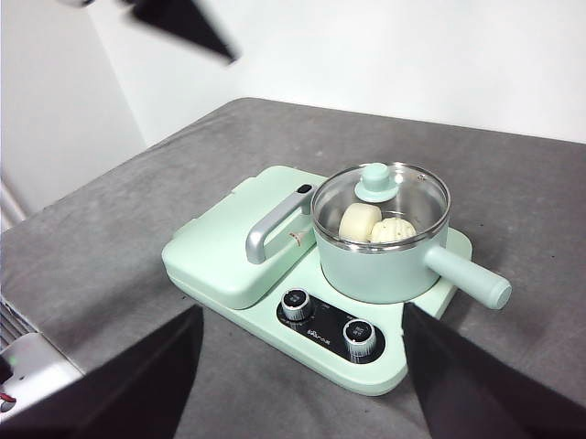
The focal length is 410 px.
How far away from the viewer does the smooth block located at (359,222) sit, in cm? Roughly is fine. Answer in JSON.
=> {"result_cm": 49}
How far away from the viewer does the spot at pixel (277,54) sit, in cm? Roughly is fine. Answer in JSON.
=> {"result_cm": 106}
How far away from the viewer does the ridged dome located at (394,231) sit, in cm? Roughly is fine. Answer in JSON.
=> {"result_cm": 47}
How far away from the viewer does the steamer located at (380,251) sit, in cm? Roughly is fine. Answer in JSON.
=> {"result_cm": 42}
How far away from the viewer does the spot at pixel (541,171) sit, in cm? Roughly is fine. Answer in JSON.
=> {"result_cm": 70}
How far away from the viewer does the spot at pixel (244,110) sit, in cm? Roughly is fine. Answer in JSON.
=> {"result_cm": 114}
